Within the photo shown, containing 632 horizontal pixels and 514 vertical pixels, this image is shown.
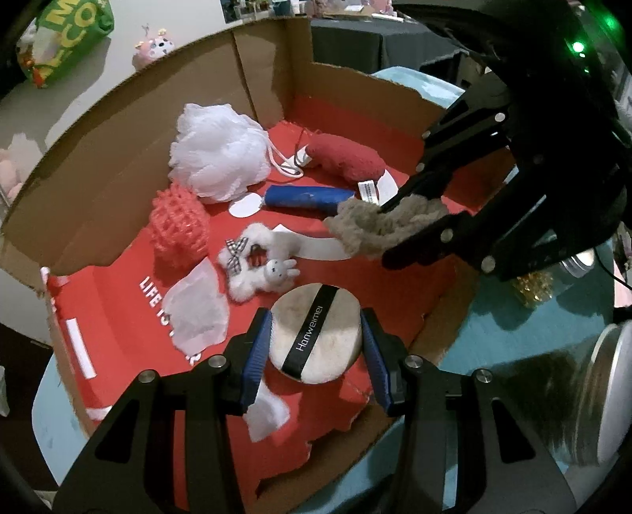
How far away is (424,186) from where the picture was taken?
0.436 feet

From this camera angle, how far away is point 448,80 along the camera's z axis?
44.98 inches

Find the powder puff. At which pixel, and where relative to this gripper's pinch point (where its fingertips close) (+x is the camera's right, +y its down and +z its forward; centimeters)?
(316, 334), offset (0.1, 0.4, -2.1)

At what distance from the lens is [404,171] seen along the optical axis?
0.221 metres

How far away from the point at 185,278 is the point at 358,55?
0.800 m

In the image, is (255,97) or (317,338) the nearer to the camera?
(317,338)

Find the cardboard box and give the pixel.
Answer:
(166, 95)

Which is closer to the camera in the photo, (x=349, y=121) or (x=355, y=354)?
(x=355, y=354)

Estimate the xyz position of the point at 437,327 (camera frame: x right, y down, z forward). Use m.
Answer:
(0.074, 0.045, 0.127)

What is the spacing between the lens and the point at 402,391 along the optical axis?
6.5cm

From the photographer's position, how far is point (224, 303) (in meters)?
0.162

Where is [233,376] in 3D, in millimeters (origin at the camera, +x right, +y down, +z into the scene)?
(-27, 41, 70)

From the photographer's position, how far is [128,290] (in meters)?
0.179

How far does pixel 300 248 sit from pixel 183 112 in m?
0.156

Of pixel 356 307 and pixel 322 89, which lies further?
pixel 322 89

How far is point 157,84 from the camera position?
0.137 meters

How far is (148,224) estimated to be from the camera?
0.214 m

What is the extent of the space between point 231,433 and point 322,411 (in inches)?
2.58

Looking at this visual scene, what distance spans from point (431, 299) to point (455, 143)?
10.2cm

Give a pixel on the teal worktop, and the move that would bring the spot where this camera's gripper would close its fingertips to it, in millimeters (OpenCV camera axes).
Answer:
[514,328], offset (165, 28, 13)
